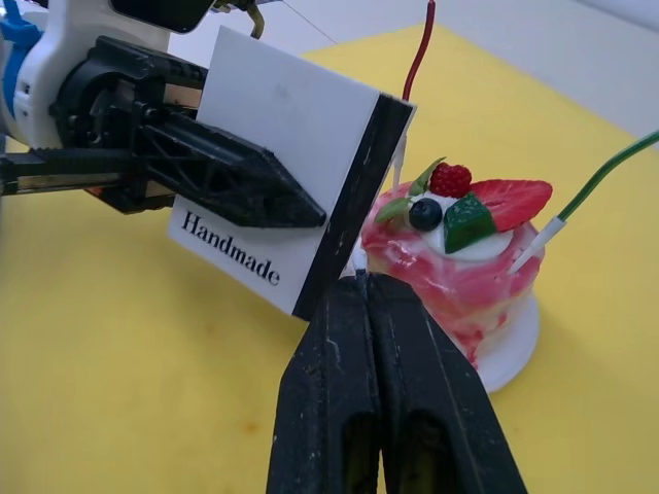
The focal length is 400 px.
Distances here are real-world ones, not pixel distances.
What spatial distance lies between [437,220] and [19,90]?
16.7 cm

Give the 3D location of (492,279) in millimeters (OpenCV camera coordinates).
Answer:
(68, 14, 167)

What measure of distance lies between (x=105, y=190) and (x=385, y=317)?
12.7cm

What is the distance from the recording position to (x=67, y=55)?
0.142 m

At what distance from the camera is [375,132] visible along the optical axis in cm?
12.2

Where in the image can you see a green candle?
(602, 174)

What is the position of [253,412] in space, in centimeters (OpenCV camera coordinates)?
(-3.7, 8.0, 19.2)

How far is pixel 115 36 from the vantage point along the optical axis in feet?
0.498

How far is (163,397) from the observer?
0.641 feet

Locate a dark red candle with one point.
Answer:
(420, 51)

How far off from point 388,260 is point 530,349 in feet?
0.311

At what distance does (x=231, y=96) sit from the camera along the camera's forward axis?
13.5cm

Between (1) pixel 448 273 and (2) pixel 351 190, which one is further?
(1) pixel 448 273

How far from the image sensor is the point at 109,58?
0.141 m

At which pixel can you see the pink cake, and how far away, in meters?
(469, 262), 0.167 meters

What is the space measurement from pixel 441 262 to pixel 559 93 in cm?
34.9

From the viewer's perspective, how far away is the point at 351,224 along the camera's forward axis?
0.432 feet

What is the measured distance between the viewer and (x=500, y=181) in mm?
183

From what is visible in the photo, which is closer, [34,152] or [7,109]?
[34,152]

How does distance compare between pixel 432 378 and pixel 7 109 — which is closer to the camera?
pixel 432 378
